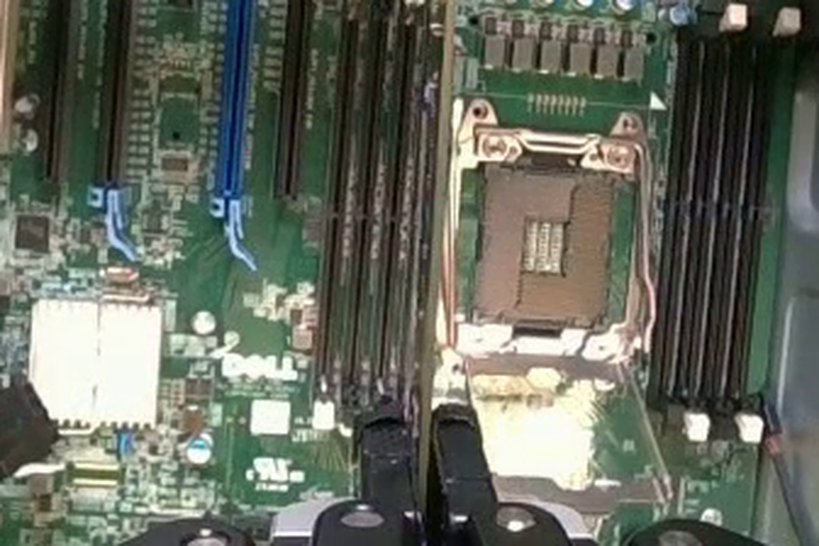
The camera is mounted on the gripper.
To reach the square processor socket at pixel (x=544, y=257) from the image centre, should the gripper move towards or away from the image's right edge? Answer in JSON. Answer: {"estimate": "towards"}
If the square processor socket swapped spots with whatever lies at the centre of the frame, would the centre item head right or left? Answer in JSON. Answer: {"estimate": "right"}
